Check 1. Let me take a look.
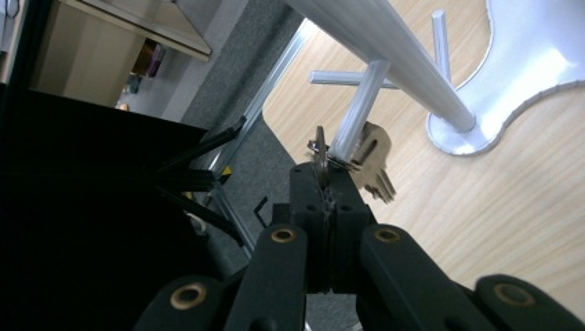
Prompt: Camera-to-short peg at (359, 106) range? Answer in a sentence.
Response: The short peg at (359, 106) has a depth from the camera of 0.09 metres.

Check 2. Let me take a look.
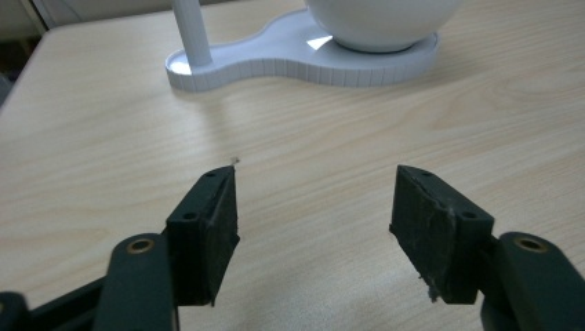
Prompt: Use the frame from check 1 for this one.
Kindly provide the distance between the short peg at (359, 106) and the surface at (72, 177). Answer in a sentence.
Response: A straight line from the short peg at (359, 106) to the surface at (72, 177) would be 1.29 metres long.

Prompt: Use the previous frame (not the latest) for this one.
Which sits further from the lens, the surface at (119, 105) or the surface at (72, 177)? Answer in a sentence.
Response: Seen from the camera, of the surface at (72, 177) and the surface at (119, 105) the further one is the surface at (119, 105).

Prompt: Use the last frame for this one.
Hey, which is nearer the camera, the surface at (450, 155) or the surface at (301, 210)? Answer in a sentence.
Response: The surface at (450, 155) and the surface at (301, 210) differ in depth, and the closer of them is the surface at (301, 210).

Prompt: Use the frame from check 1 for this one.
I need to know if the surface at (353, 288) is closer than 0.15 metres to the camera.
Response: Yes

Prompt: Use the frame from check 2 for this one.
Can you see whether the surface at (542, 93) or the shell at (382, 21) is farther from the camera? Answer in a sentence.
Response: Comparing the surface at (542, 93) with the shell at (382, 21), the object at greater depth is the surface at (542, 93).

